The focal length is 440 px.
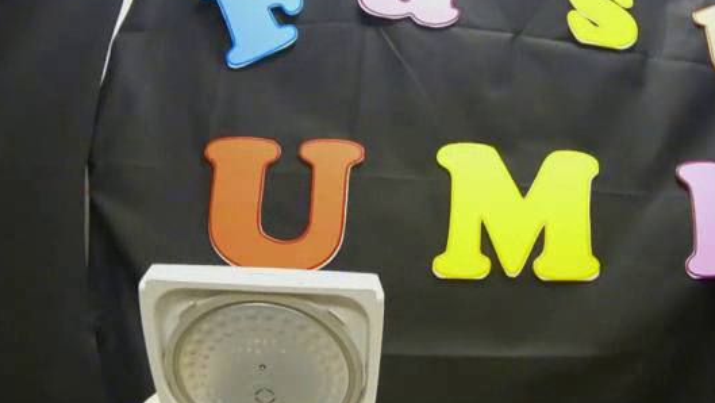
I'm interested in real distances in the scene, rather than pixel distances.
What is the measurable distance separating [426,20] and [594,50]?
35.2cm

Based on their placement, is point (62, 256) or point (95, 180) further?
point (95, 180)

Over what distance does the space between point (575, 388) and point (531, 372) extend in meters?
0.106

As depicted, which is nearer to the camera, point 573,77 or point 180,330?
point 180,330

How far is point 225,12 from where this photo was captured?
2.792ft

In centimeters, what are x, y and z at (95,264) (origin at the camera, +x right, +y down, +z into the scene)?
(-53.7, 12.9, 75.3)

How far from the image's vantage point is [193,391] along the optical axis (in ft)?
1.224

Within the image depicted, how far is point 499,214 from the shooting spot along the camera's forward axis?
75.0 centimetres

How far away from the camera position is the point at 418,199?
77.1 cm

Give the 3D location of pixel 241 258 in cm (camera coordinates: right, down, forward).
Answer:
(-21.7, 11.7, 77.5)

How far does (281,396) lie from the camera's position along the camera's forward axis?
1.266ft

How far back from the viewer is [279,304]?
0.361m

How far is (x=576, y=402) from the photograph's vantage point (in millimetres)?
677

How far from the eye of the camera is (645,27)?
2.417 feet

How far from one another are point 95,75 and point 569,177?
979 millimetres

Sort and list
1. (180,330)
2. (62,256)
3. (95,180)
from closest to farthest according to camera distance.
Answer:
(180,330), (62,256), (95,180)

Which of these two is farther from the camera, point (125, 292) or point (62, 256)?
point (125, 292)

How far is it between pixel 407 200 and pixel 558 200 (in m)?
0.284

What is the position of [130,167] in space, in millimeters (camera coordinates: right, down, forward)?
(-458, -87, 784)

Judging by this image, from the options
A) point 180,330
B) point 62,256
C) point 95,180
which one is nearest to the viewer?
point 180,330

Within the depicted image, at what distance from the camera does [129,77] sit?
2.658 ft

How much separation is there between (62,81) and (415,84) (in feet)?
2.303

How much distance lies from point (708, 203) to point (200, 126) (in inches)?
41.30
